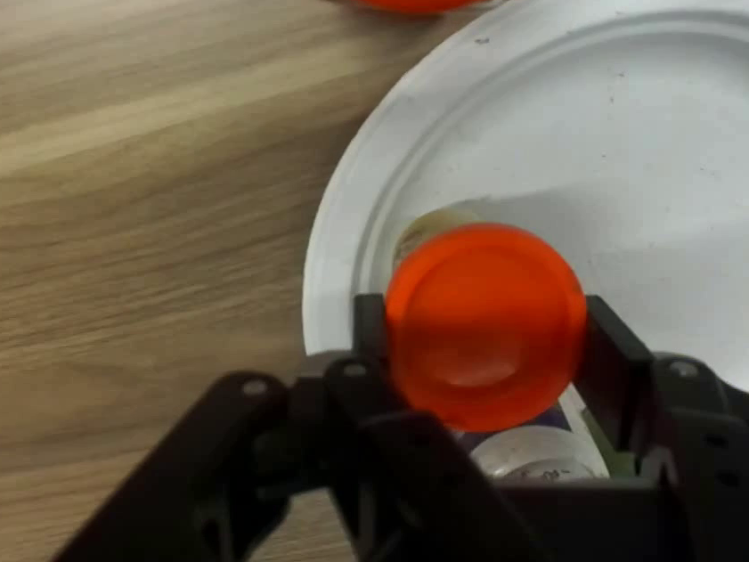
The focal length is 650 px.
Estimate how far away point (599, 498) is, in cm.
9.4
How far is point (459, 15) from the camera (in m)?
0.205
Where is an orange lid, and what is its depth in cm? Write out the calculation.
Position in the image: (483, 349)
Endpoints: (386, 304), (581, 353)
Apparent span = √((581 - 386)² + (353 - 304)²) = 201 px
Real span ≈ 4.8 cm
Depth = focal length × real span / apparent span = 650 × 4.8 / 201 = 15.5 cm
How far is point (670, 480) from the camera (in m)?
0.094
